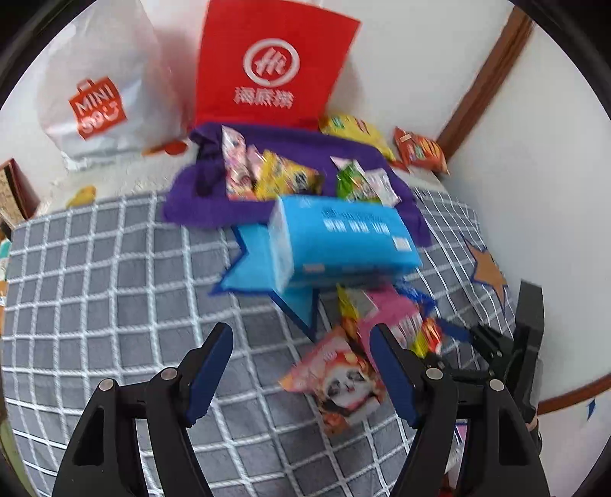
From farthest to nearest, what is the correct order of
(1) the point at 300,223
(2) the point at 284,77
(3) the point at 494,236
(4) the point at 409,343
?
(3) the point at 494,236 > (2) the point at 284,77 > (1) the point at 300,223 > (4) the point at 409,343

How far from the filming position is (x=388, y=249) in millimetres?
232

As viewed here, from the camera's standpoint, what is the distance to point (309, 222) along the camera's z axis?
217mm

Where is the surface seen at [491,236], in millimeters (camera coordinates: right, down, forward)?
(538, -82, 500)

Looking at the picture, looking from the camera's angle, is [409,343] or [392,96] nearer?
[409,343]

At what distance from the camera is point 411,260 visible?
238 millimetres

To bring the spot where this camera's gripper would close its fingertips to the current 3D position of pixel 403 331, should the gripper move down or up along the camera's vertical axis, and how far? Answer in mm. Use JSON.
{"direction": "down", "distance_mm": 21}

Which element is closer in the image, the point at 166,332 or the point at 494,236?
the point at 166,332

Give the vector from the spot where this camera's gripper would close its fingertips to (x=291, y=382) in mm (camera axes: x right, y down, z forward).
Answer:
(-8, 67, 57)

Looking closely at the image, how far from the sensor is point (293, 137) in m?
0.374

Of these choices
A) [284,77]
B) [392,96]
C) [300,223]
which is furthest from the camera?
[392,96]

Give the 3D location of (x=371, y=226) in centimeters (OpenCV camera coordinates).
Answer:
(7.5, -4.1, 23.9)

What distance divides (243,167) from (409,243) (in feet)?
0.734

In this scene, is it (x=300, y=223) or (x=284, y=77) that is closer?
(x=300, y=223)

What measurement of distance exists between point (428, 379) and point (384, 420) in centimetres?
17.0

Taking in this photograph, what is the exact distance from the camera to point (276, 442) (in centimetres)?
15.5

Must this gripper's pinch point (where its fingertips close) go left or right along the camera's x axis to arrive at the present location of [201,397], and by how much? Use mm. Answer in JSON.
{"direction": "left", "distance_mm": 36}

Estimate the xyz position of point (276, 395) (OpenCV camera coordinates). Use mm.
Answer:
(-21, 111, 179)

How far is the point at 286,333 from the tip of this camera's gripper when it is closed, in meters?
0.090

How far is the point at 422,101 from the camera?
45.3cm

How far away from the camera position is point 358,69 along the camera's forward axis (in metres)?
0.367

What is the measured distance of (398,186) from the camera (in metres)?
0.357

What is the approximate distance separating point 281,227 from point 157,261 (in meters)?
0.134

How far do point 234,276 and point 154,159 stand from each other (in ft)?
0.828

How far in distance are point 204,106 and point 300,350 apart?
0.381 metres

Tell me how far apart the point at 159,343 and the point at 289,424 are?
13.4 cm

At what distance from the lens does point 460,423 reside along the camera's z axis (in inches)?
7.95
